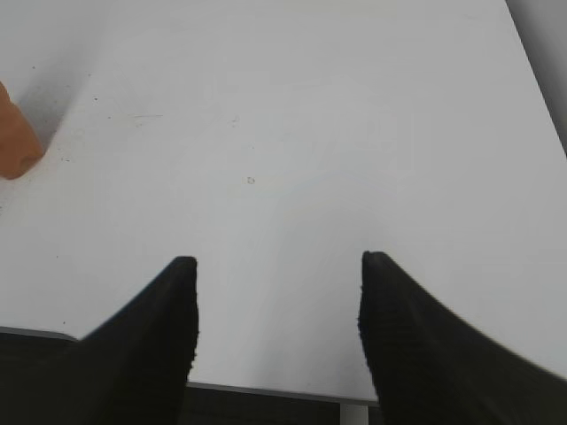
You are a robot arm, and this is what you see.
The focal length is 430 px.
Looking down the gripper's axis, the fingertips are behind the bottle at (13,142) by 0.26 meters.
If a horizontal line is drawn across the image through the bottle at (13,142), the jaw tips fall below it.
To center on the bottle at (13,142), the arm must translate left.
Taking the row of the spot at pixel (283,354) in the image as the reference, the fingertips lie above it.
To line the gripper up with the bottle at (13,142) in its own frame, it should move 0.22 meters to the left and 0.04 meters down.
